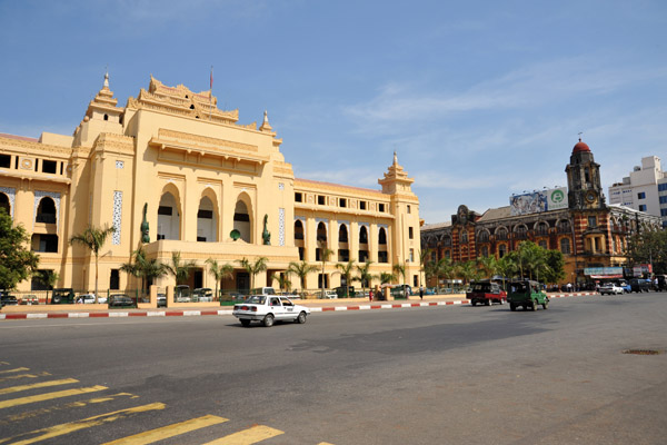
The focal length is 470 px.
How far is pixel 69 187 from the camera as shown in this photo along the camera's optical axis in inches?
1651

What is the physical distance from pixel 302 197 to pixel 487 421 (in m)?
50.1

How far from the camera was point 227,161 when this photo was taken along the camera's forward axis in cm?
4581

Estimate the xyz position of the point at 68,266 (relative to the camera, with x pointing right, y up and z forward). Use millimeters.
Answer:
(-22357, -3703, 39750)

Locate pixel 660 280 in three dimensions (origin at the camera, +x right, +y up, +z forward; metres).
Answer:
(38.09, -6.79, 54.84)

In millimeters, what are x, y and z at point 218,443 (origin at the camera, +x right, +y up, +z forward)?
(-1099, -2108, 4504)

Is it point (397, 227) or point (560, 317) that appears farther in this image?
point (397, 227)

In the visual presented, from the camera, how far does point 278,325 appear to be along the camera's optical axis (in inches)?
733

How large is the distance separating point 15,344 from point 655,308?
26.2 meters

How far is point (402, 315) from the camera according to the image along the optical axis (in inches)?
911

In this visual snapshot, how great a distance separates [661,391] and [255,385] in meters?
5.72

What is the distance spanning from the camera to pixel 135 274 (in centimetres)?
3528

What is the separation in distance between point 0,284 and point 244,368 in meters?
26.1

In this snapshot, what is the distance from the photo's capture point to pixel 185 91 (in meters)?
51.9

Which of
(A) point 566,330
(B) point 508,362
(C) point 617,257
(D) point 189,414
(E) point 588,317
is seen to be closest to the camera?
(D) point 189,414

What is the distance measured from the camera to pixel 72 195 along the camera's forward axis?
41.4 m

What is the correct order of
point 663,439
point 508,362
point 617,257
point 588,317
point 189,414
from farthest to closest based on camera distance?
point 617,257, point 588,317, point 508,362, point 189,414, point 663,439

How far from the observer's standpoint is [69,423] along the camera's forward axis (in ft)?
16.9

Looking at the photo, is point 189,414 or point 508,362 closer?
point 189,414

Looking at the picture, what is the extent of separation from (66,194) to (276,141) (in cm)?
2230

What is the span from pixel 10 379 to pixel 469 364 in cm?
778

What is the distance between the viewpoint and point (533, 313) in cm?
2264

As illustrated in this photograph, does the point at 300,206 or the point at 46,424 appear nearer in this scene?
the point at 46,424
